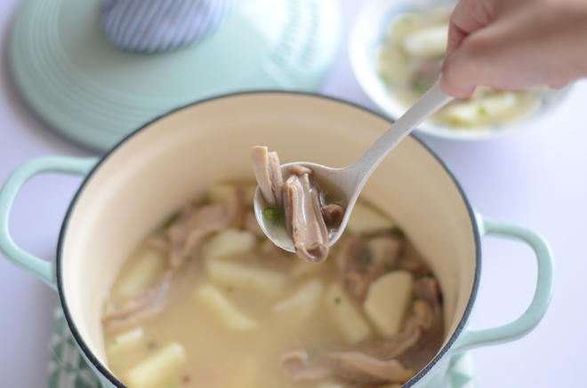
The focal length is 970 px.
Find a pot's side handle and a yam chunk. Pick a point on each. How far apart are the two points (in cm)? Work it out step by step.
Pot's side handle: pixel (538, 294), depth ≈ 52.2 cm
Yam chunk: pixel (245, 276), depth ≈ 64.2 cm
Offset in the image plane ≈ 16.4 cm
Depth offset = 64.2 − 52.2 = 12.0 cm
Distance = √(offset in the image plane² + depth offset²) = √(16.4² + 12.0²) = 20.3 cm
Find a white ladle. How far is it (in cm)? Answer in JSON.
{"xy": [358, 168], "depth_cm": 54.7}
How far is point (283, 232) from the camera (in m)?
0.560
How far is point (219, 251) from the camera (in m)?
0.656
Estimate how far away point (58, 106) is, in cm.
71.1
